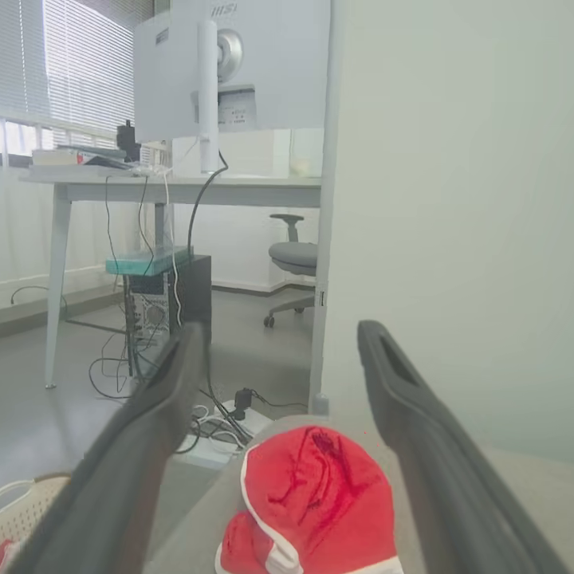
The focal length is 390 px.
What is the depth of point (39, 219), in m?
2.408
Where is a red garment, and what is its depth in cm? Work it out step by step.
Position in the image: (314, 527)
Edges: (244, 499), (391, 499)
Span in the image = 391 − 244 = 147 px
Actual span ≈ 14.7 cm
Depth = focal length × actual span ÷ span in the image = 390 × 14.7 ÷ 147 = 39.0 cm
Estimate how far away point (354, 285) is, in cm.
90.3
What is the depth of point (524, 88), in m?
0.694
